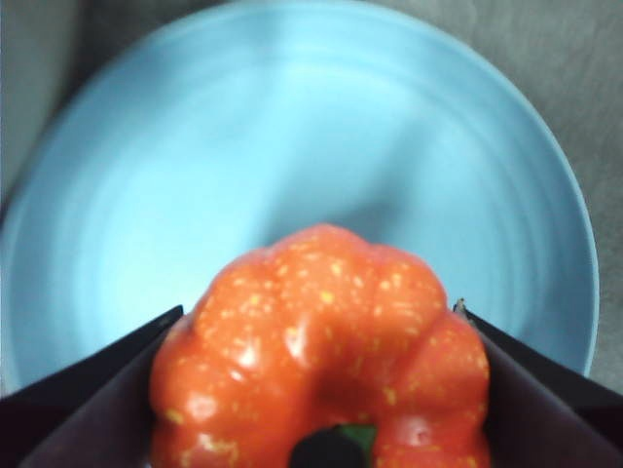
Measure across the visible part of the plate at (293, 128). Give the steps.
True size ≈ 19.3 cm
Edge pixels: (13, 199), (576, 183)
Size in pixels = √((576 - 13)² + (199 - 183)²) = 563 px
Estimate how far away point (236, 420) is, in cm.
7.8
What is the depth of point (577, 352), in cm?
15.3
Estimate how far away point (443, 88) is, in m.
0.164
